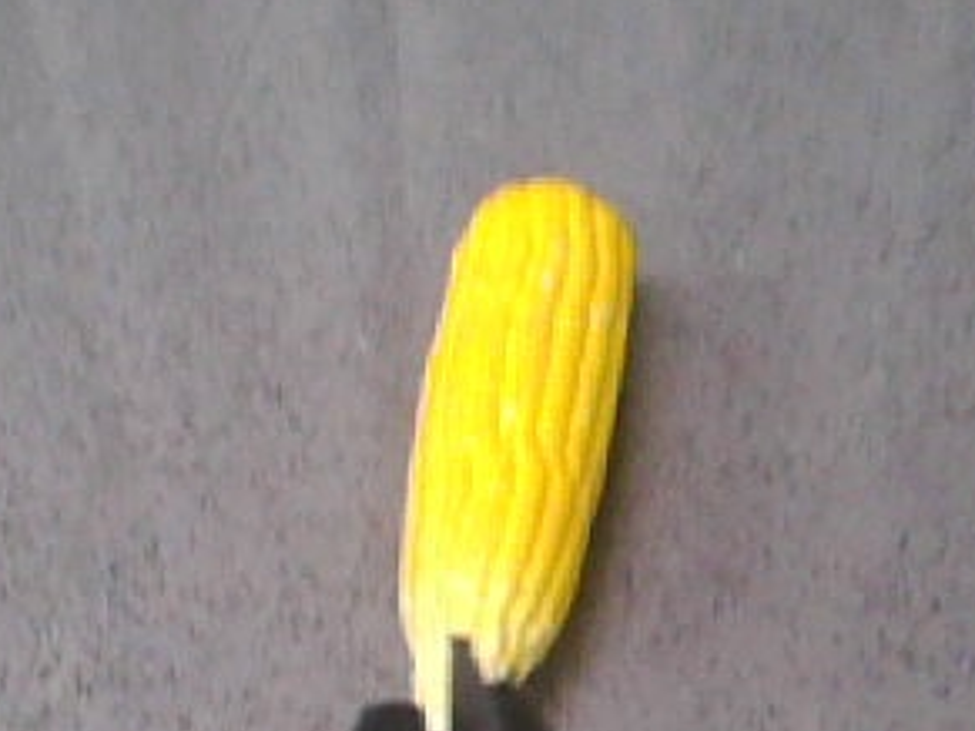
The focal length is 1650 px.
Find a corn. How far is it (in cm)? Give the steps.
Position in the image: (521, 383)
Endpoints: (415, 444), (600, 476)
Size in pixels = √((600 − 415)² + (476 − 444)²) = 188 px
Real size ≈ 4.5 cm
Distance = focal length × real size ÷ size in pixels = 1650 × 4.5 ÷ 188 = 39.5 cm
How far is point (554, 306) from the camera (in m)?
0.424
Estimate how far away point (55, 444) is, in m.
0.458
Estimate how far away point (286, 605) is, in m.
0.410
